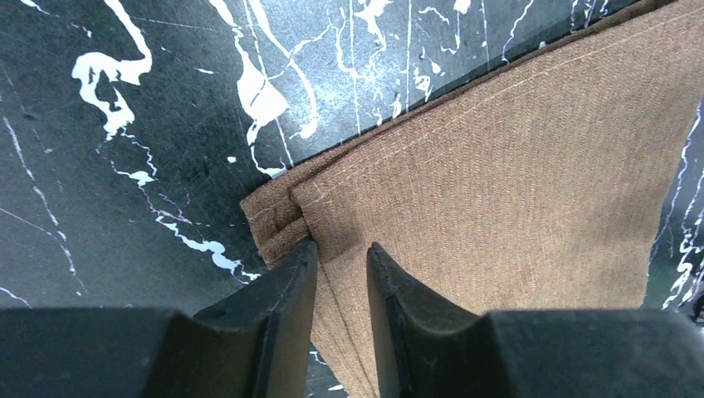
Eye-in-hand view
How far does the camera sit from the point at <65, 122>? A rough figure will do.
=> About 98 mm from the camera.
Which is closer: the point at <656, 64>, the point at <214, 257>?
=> That's the point at <214, 257>.
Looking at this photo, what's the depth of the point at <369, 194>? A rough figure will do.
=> It's roughly 147 mm from the lens.
